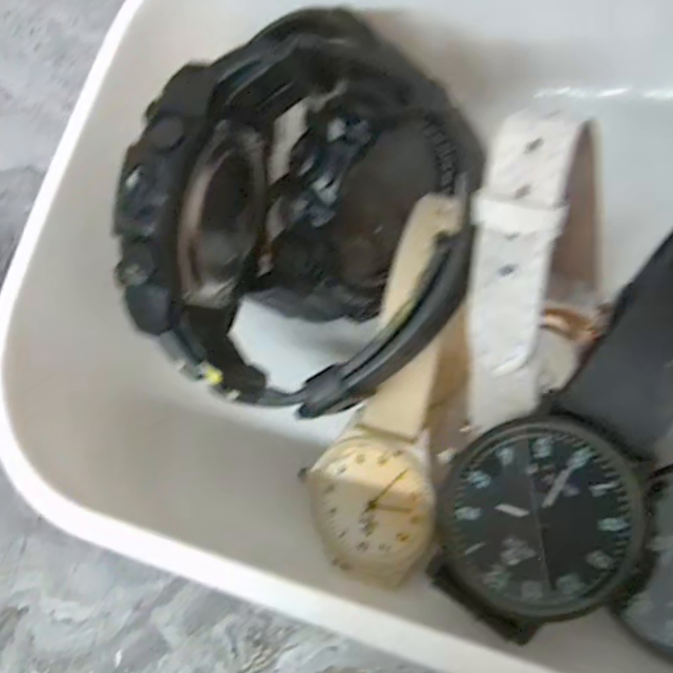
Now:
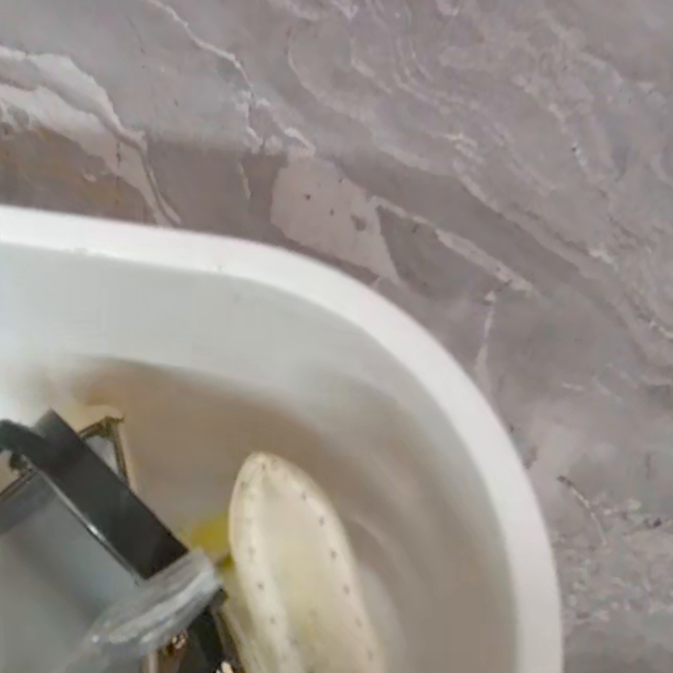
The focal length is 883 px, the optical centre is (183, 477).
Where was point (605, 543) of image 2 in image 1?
out of view
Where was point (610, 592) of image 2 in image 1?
out of view
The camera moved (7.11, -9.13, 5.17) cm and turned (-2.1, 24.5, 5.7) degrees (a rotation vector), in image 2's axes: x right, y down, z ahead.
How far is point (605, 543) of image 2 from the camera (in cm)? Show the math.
In image 1: out of view, so can't triangulate
Estimated depth ≈ 17.6 cm
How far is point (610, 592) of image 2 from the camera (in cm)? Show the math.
In image 1: out of view, so can't triangulate
Estimated depth ≈ 17.3 cm
